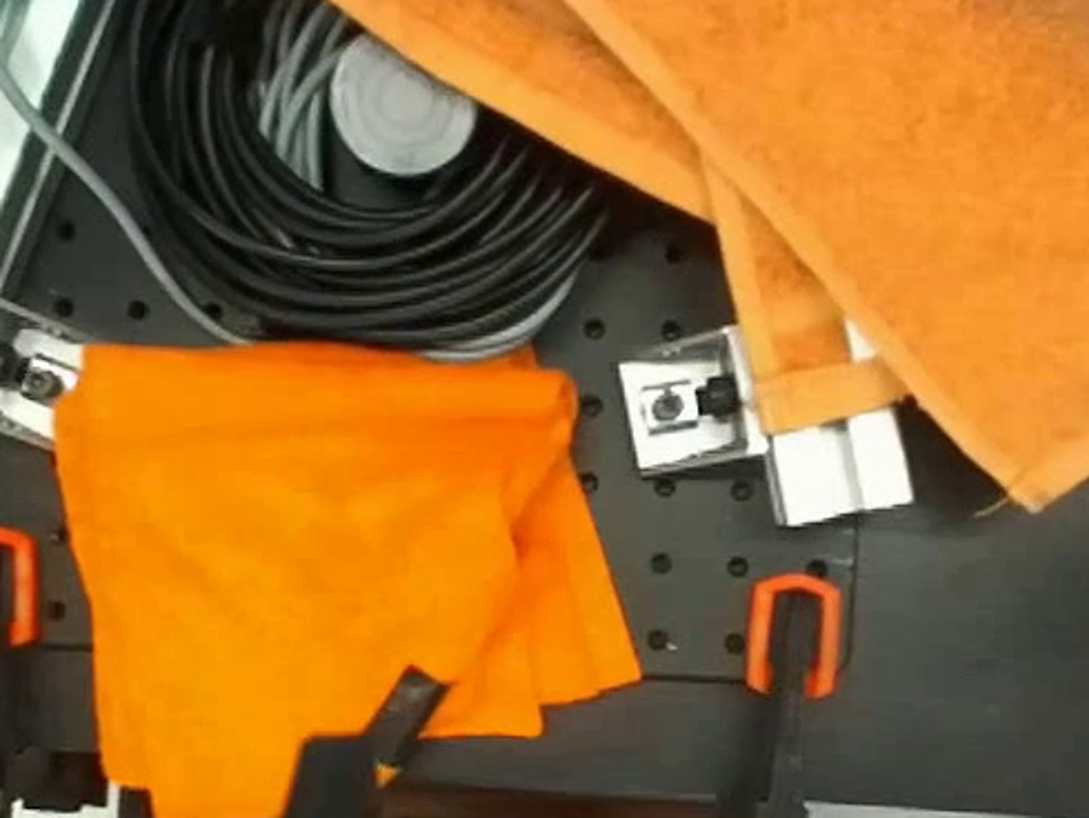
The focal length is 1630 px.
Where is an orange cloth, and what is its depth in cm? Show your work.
Position in the image: (325, 507)
Endpoints: (90, 596), (591, 518)
Size in pixels = sqrt((591 - 90)^2 + (596 - 518)^2) = 507 px
True size: about 16.5 cm
Distance from the camera = focal length * true size / size in pixels = 1630 * 16.5 / 507 = 53.0 cm
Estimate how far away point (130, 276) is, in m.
0.543
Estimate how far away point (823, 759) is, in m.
0.549
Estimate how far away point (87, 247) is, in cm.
54.4
